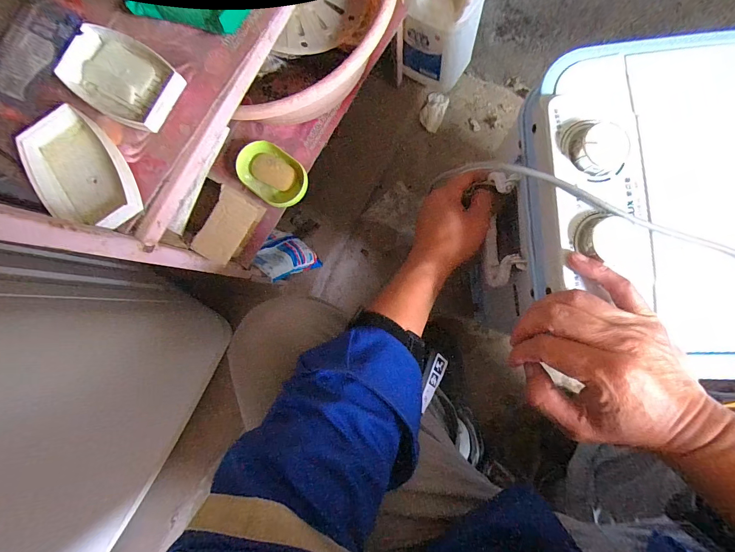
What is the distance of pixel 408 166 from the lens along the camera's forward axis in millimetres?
793

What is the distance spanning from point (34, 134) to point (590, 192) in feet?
1.653

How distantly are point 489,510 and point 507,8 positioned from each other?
2.498ft

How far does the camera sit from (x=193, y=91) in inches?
12.53

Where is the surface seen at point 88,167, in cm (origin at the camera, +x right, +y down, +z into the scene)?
(-26.6, -10.3, 32.5)

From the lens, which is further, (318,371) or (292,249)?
(292,249)

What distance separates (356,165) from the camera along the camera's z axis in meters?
0.764

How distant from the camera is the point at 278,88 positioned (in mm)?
526

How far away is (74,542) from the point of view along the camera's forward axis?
0.528 metres

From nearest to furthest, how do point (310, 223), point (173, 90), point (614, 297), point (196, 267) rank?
point (614, 297), point (173, 90), point (196, 267), point (310, 223)

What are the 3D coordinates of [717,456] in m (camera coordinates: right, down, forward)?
(0.243, 0.125, 0.236)

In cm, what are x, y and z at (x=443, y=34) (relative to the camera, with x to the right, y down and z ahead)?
(12.9, -41.1, 58.0)

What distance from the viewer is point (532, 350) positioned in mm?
283

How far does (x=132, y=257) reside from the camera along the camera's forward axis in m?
0.317

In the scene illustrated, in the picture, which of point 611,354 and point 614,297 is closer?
point 611,354

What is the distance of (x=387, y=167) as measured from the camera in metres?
0.783

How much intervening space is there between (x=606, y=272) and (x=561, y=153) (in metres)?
0.110

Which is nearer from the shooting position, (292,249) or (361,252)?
(292,249)

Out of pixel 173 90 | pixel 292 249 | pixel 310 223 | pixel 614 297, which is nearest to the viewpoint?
pixel 614 297

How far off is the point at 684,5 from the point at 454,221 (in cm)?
47.0

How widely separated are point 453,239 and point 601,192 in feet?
0.441

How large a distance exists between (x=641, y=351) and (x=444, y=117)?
0.711 m

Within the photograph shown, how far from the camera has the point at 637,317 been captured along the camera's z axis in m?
0.261
